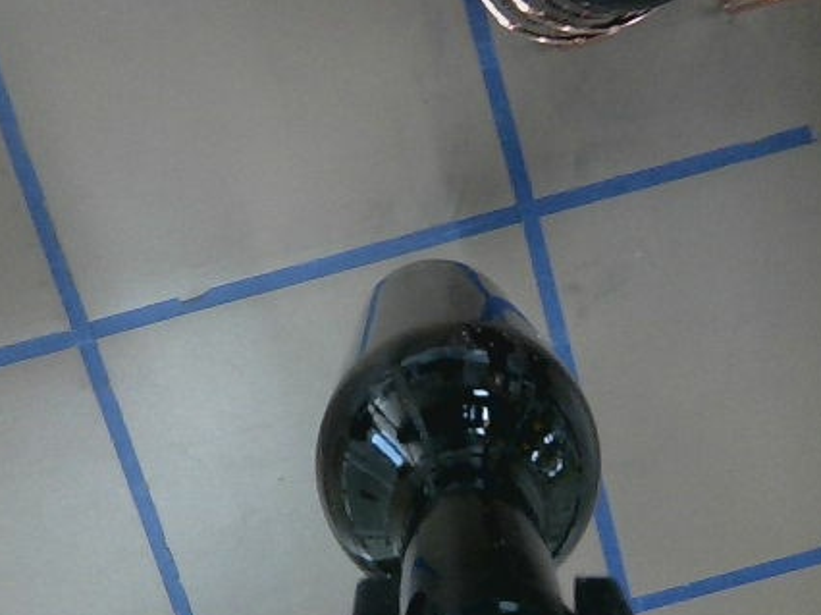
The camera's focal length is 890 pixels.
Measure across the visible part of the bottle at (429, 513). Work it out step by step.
Actual size: about 6.5 cm
Edges: (326, 513), (590, 513)
Size in the image = 590 - 326 = 264 px
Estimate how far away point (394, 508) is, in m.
0.20
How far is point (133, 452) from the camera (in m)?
0.48
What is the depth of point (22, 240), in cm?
46.0
